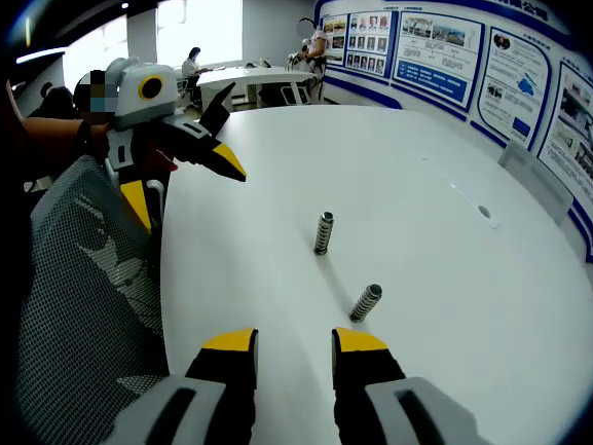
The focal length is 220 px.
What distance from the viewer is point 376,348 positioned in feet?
0.248

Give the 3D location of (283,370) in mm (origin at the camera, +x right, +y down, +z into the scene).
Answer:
(-12, 130, 159)

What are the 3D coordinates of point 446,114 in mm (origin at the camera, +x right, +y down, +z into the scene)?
(1569, -1145, 1668)

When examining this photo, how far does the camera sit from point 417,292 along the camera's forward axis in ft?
0.713

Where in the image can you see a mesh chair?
[77,284]

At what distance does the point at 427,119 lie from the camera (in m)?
0.846

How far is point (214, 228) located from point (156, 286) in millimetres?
111

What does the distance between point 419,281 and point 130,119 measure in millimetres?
367

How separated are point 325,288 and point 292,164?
0.831ft

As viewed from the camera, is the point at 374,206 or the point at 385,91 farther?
the point at 385,91

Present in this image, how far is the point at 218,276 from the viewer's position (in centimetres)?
22.5

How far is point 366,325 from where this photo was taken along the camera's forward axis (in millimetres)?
191

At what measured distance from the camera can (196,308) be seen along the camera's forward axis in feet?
0.640

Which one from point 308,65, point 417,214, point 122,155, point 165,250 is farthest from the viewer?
point 308,65

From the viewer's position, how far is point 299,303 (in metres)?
0.208

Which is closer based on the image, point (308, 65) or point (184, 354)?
point (184, 354)

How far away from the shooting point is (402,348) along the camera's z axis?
6.72 inches

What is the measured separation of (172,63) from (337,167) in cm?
449.6
